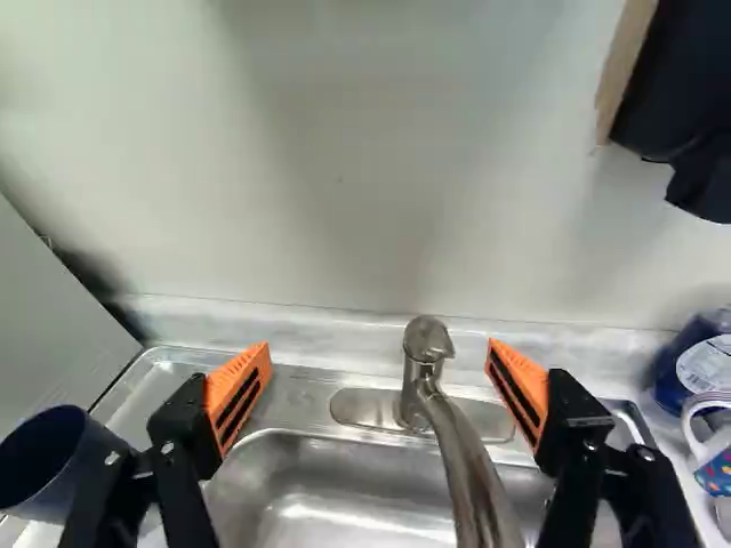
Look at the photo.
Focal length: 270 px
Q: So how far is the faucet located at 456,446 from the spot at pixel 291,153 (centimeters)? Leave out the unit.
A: 30.4
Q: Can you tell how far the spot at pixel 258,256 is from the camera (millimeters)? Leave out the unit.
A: 383
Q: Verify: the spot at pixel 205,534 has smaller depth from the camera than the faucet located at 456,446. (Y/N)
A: Y.
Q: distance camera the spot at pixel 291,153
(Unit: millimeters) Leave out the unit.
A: 283
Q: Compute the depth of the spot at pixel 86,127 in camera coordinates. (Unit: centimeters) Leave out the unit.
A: 29.4
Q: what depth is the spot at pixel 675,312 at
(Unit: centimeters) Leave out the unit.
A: 34.6
